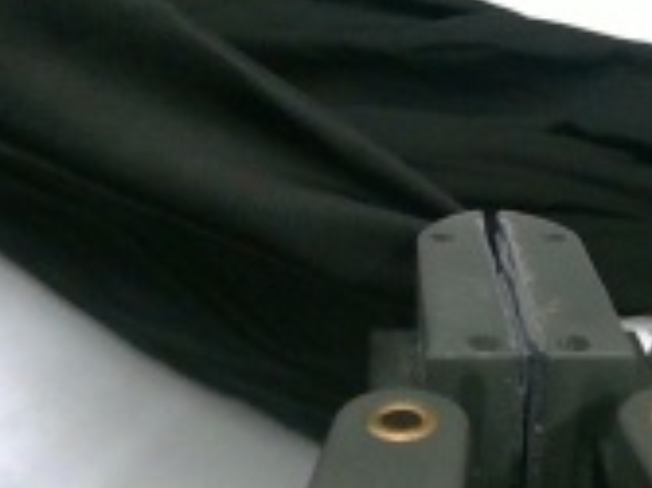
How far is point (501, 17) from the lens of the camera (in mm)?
374

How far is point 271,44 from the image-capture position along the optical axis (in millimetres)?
360

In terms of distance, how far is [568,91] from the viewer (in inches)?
13.58

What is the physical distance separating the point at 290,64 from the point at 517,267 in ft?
0.89

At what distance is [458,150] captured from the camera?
323 millimetres

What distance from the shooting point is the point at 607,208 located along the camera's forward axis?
304 millimetres

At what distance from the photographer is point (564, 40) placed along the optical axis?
35.7 cm

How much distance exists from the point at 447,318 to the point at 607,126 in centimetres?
26.4

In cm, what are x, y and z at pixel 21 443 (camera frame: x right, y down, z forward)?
(-8.3, 5.5, 24.6)

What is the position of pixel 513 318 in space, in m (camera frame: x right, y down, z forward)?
(0.020, 0.008, 0.089)

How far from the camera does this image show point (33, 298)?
0.915 ft

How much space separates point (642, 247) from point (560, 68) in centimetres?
9.6

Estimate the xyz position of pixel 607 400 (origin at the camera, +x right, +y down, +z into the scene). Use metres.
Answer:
(0.028, 0.015, 0.081)

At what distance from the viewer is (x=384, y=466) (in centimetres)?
6.7

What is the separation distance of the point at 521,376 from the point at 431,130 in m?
0.26

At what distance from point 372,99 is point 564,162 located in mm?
83

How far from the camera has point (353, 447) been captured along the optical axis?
0.07 m
